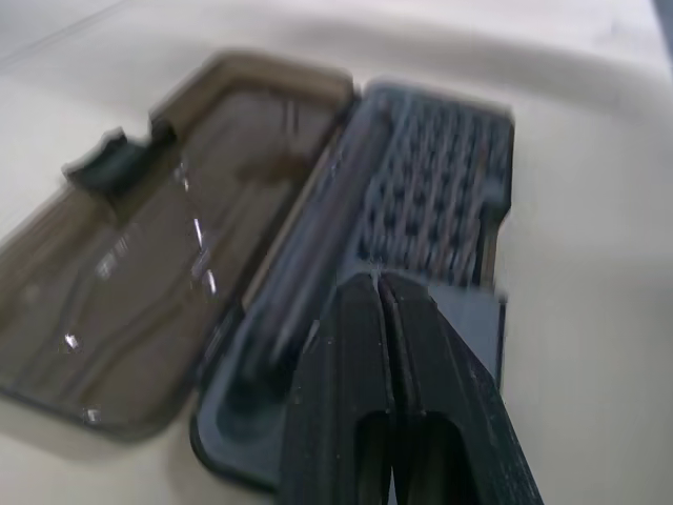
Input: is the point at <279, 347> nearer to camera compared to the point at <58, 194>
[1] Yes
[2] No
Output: 1
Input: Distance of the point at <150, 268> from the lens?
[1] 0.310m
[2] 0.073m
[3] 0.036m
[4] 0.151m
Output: 4
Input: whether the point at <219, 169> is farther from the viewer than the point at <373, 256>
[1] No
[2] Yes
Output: 2
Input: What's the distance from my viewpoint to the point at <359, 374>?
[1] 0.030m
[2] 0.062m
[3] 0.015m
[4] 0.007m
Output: 2
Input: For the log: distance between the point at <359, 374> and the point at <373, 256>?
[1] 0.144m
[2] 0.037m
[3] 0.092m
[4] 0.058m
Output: 3
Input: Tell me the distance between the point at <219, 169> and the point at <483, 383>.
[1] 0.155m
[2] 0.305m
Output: 1
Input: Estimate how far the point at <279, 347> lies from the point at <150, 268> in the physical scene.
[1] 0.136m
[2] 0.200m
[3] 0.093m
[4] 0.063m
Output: 4
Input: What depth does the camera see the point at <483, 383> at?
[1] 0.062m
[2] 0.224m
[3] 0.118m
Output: 1
